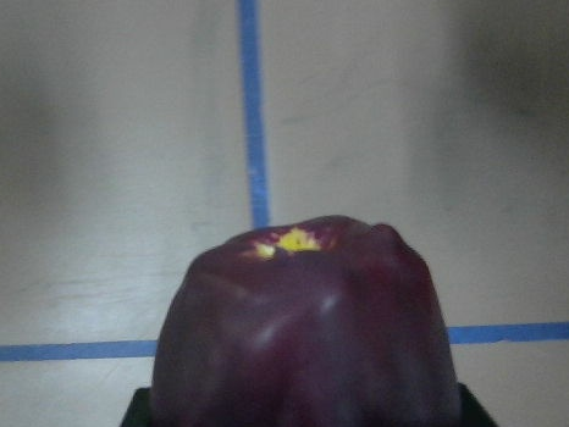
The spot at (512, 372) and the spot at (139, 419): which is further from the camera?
The spot at (512, 372)
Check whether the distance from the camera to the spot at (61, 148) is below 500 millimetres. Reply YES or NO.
YES
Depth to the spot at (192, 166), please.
Approximately 295 millimetres
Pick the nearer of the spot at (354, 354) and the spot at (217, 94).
The spot at (354, 354)
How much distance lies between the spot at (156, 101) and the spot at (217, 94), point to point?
Approximately 32 millimetres
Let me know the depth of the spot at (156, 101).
Approximately 288 millimetres
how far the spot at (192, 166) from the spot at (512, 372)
Approximately 202 millimetres
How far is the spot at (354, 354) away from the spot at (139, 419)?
Approximately 53 millimetres
